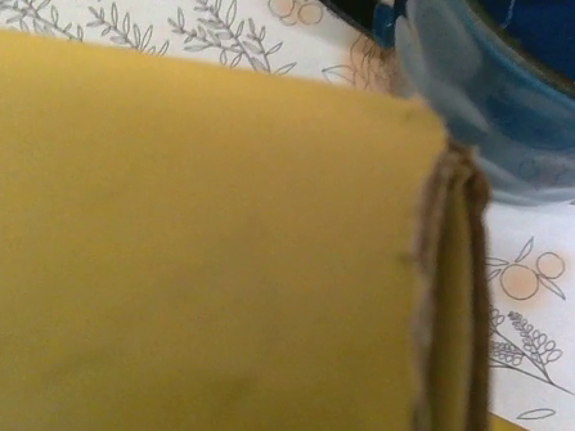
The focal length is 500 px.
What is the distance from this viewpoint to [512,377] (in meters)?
0.144

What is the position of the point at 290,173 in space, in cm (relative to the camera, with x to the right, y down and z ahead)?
(0.1, -1.1, 12.8)

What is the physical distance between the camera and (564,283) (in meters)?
0.146

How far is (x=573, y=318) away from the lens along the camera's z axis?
0.473ft

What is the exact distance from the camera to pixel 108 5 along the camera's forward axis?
177 mm

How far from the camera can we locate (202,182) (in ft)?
0.423

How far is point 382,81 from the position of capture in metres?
0.162

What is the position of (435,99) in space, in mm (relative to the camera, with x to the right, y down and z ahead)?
(32, -25, 106)

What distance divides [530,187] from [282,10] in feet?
0.336

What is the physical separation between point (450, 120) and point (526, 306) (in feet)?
0.238

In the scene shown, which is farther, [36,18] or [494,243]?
[36,18]

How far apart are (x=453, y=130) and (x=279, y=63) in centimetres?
7.6

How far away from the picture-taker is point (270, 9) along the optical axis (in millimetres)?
170

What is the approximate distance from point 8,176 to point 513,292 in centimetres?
14.4

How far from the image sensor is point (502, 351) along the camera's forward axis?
145 millimetres

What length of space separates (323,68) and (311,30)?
0.048ft

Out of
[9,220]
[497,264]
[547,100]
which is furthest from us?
[497,264]

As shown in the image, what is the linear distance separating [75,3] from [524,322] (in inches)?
7.16

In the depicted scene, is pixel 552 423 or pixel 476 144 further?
pixel 552 423

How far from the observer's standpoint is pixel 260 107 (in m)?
0.140

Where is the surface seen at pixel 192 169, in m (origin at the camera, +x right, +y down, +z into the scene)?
(-0.024, -0.012, 0.131)

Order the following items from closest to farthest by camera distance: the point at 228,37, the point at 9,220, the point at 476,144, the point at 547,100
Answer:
the point at 547,100 < the point at 476,144 < the point at 9,220 < the point at 228,37
